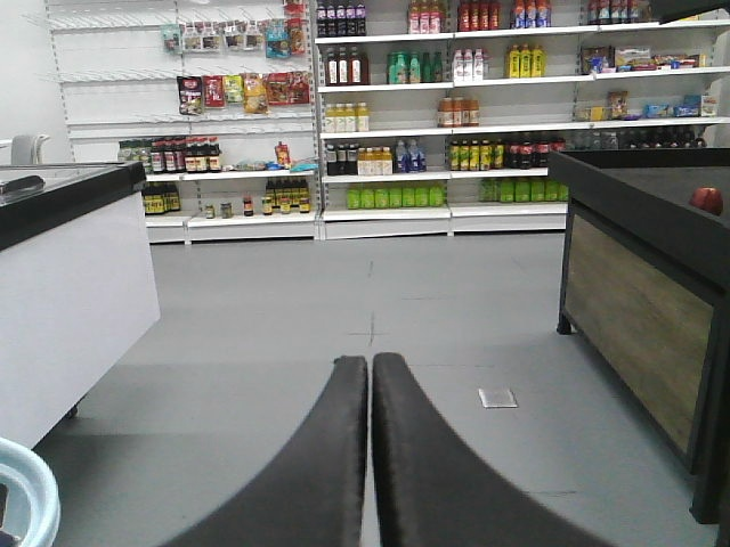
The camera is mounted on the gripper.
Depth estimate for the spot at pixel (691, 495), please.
Approximately 1451 mm.
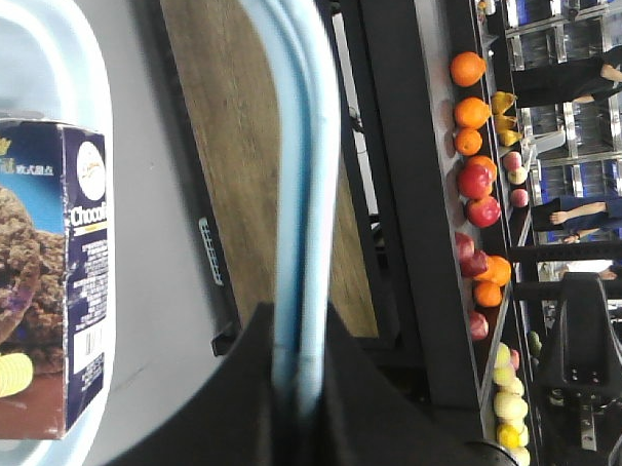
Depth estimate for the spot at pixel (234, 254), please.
Approximately 1373 mm.
